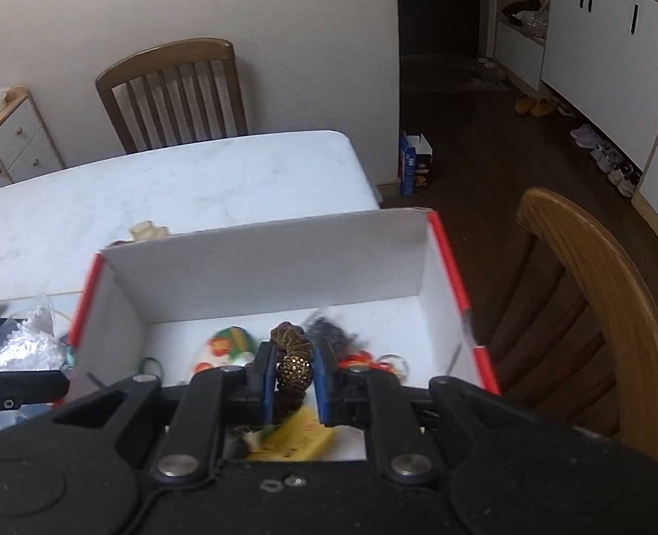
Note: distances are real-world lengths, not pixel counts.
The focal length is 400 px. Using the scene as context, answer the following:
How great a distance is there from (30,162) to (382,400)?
1.442 m

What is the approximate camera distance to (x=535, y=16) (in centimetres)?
191.3

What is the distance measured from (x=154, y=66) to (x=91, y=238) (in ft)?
2.640

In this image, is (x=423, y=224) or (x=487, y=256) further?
(x=487, y=256)

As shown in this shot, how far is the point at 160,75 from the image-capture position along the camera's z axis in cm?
105.3

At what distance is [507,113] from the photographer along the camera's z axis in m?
2.097

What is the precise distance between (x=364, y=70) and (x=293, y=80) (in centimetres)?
23.9

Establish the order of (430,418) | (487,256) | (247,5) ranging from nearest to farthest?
(430,418), (247,5), (487,256)

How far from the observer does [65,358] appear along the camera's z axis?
0.162 m

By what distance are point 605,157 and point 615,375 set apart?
188.5cm

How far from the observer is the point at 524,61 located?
2158mm

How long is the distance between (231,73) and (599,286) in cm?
107.1

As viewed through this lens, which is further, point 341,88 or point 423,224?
point 341,88

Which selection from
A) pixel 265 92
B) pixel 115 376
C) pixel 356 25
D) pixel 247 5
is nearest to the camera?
pixel 115 376

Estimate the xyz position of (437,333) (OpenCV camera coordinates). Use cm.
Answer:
(8.9, 5.4, 31.0)

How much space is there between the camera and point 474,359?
22.2 cm

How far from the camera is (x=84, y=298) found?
26.5cm

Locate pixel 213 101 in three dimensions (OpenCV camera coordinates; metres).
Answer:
(-0.356, -0.521, 1.129)

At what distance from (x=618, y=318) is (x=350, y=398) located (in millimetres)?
394

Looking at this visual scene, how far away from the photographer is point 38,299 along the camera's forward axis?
407mm

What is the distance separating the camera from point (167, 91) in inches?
43.32

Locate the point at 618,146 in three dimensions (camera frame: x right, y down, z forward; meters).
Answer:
(1.469, -0.585, 1.522)

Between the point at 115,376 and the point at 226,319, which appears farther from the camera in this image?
the point at 226,319
